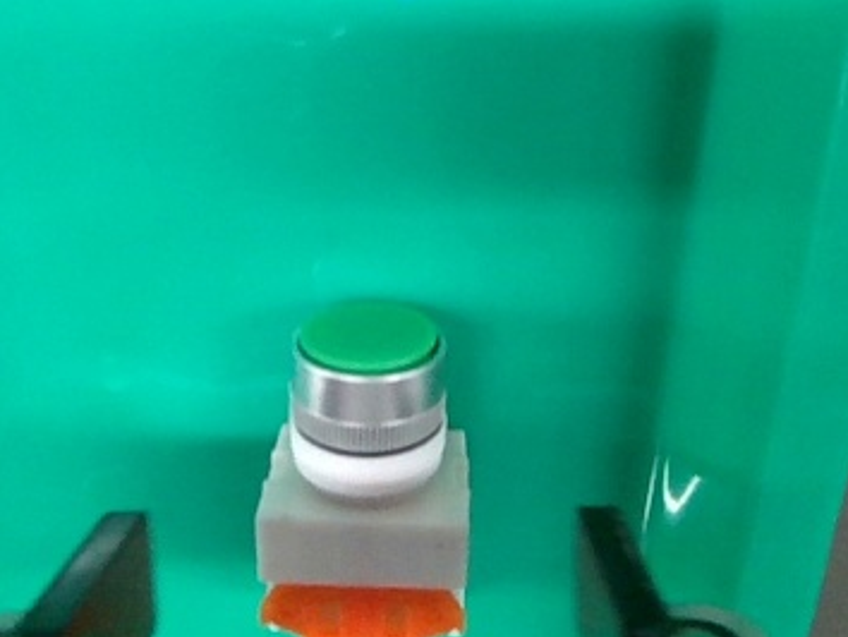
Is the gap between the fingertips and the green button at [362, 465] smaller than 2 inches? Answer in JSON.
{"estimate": true}

